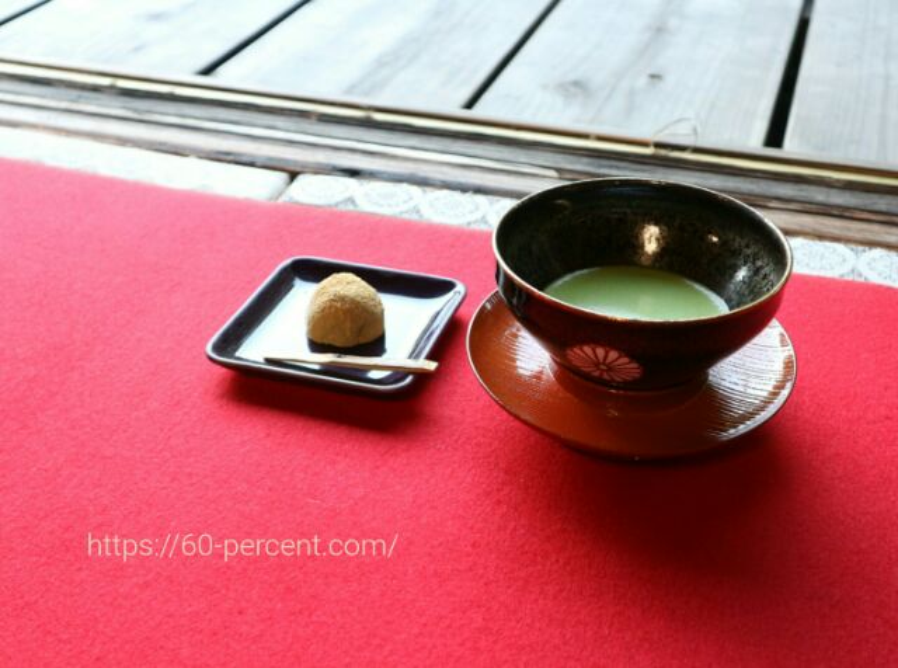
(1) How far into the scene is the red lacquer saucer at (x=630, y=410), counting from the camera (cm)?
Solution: 56.5 centimeters
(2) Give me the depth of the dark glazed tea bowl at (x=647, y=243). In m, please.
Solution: 0.618 meters
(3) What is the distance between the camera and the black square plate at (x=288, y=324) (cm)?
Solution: 64.4 centimeters
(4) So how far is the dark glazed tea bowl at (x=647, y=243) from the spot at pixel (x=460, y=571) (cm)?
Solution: 18.1 centimeters
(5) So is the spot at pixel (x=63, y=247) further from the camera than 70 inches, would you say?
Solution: No
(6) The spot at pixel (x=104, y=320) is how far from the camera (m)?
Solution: 0.668 meters
